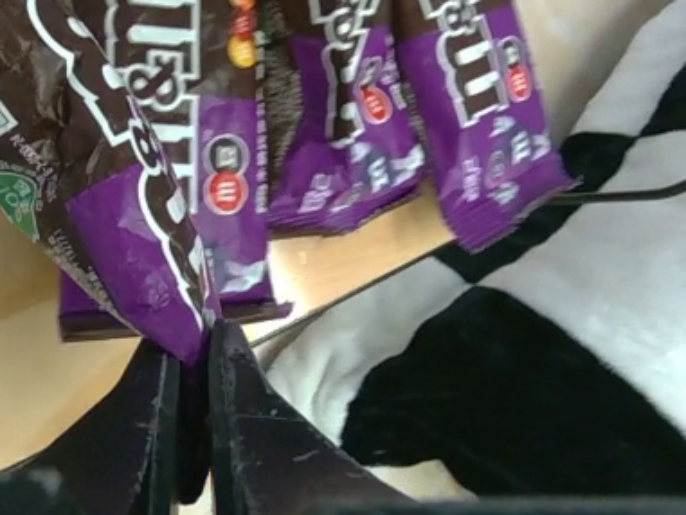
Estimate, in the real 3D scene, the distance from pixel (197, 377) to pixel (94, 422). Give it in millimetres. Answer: 26
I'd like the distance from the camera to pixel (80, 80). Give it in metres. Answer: 0.118
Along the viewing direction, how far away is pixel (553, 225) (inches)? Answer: 17.6
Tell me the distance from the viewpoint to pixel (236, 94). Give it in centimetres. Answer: 20.1
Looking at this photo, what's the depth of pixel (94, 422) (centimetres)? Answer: 9.2
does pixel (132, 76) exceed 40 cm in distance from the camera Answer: Nope.
